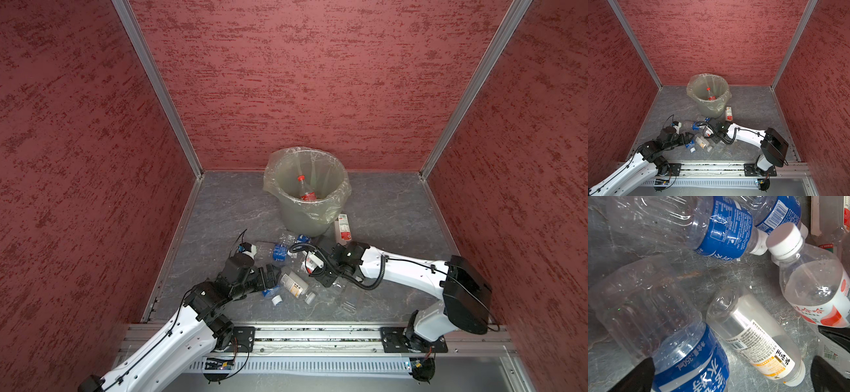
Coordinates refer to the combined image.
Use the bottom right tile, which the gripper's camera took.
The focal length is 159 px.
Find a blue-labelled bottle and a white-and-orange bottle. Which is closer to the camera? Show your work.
Blue-labelled bottle: pixel (689, 370), depth ≈ 11.8 cm
White-and-orange bottle: pixel (755, 343), depth ≈ 16.5 cm
Depths: 11.8 < 16.5
Closer: blue-labelled bottle
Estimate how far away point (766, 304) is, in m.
0.251
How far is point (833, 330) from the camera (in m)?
0.188
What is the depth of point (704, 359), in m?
0.126
